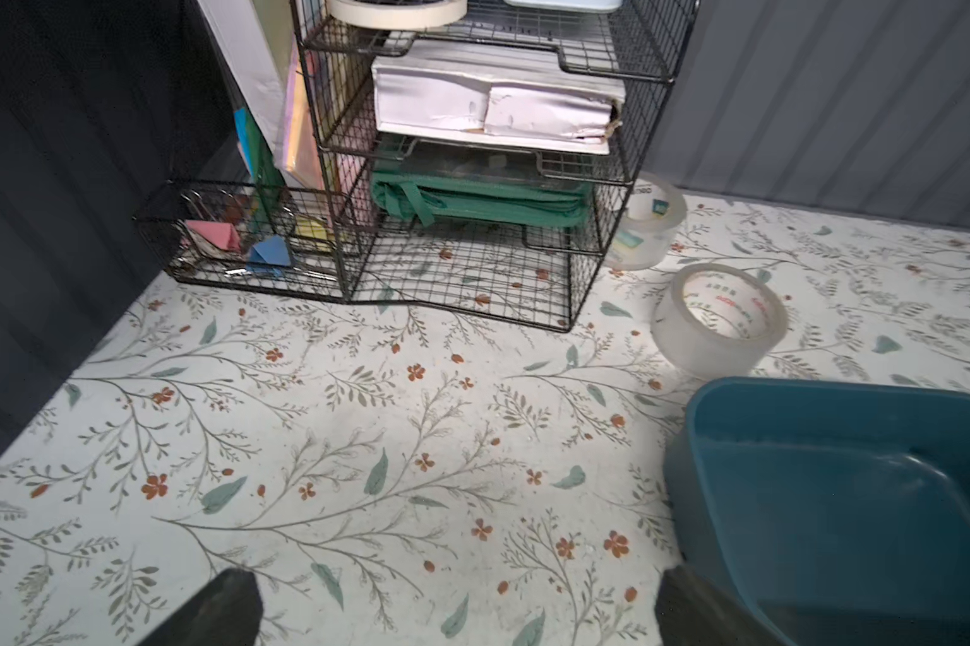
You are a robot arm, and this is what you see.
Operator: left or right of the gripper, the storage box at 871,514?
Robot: It's right for the storage box at 871,514.
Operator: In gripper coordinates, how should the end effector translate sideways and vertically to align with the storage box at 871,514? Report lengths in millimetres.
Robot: You'd move 302 mm to the right and 151 mm down.
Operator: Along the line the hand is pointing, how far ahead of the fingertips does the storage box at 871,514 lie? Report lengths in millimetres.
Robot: Roughly 158 mm ahead of the tips.
